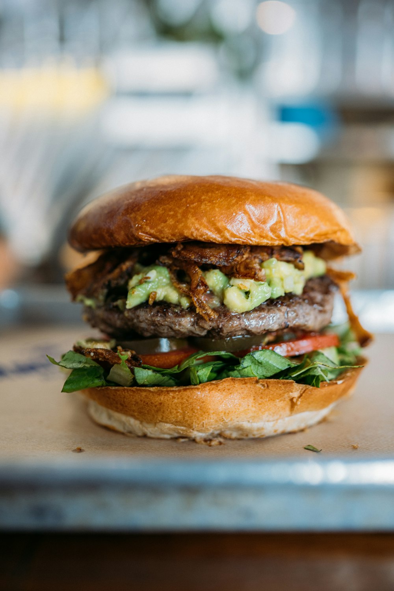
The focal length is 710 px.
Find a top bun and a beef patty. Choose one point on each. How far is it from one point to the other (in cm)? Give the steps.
Top bun: at (213, 215), depth ≈ 25.6 cm
Beef patty: at (225, 321), depth ≈ 26.6 cm
Difference across the image ≈ 3.9 cm
Depth difference = 26.6 - 25.6 = 1.0 cm
Straight-line distance = √(difference across the image² + depth difference²) = √(3.9² + 1.0²) = 4.0 cm
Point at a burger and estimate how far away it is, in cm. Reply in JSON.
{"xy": [212, 308], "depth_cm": 26.8}
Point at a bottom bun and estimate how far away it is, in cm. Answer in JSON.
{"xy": [216, 407], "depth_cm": 26.0}
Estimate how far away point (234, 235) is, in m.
0.26
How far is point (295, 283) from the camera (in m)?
0.28
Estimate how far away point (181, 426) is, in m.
0.26
